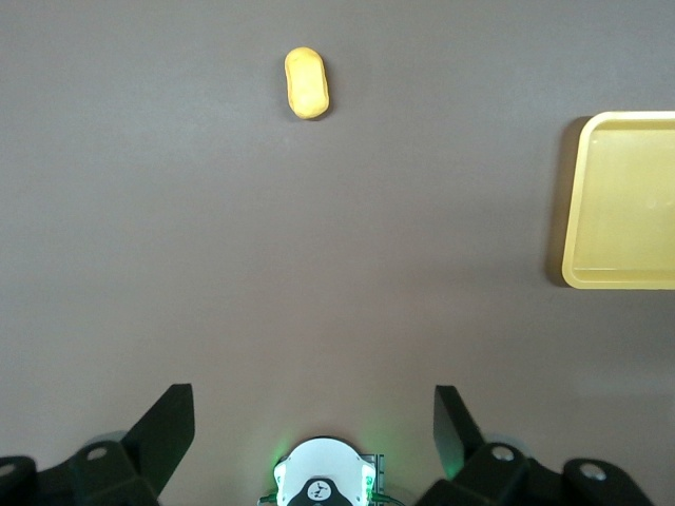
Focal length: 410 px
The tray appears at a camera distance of 60.8 centimetres.
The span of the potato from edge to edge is 5.5 centimetres.
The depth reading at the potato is 53.7 centimetres.
